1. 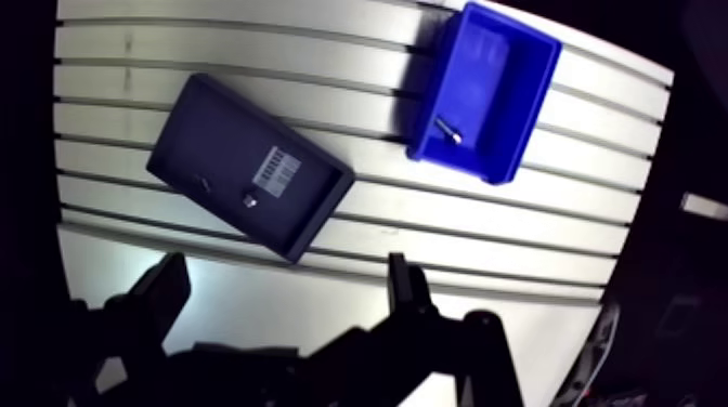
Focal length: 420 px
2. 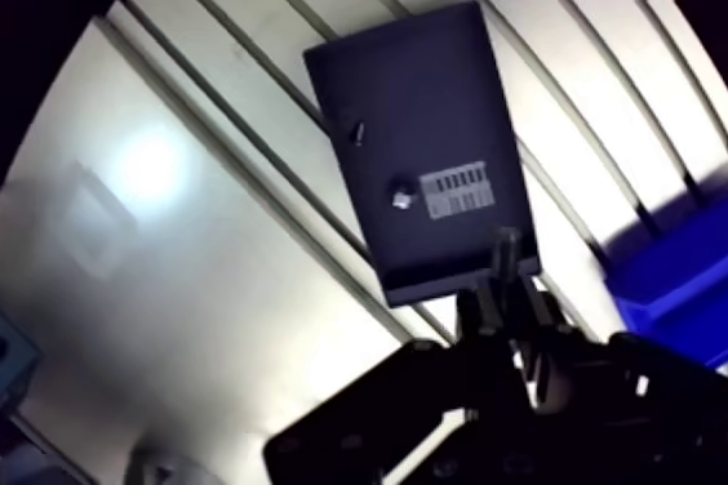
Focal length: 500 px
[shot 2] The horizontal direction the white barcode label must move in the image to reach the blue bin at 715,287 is right.
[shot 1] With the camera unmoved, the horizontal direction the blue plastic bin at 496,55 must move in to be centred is left.
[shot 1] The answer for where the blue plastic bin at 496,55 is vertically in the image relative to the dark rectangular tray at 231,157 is up.
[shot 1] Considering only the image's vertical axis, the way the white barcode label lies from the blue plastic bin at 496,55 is down.
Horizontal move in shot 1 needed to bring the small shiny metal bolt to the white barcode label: left.
